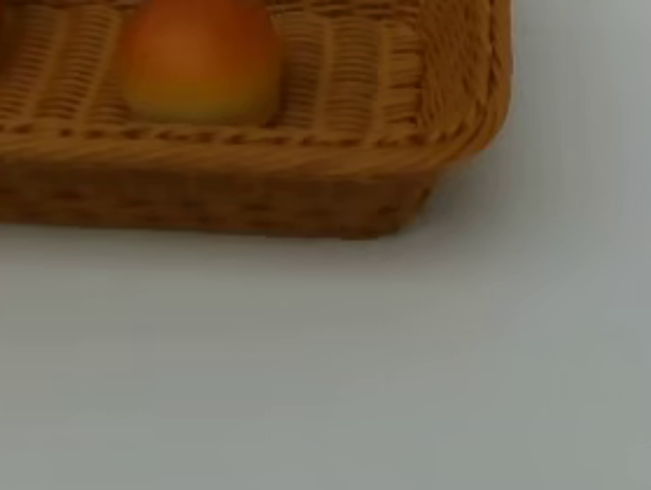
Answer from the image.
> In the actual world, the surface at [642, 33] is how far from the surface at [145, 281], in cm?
approx. 26.0 cm
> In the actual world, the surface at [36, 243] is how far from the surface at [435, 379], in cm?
approx. 17.0 cm
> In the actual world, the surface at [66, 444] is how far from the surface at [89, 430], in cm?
approx. 0.9 cm
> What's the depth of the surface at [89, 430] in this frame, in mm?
approx. 479 mm
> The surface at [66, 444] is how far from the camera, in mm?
approx. 475 mm
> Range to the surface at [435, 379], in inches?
approx. 19.4 in
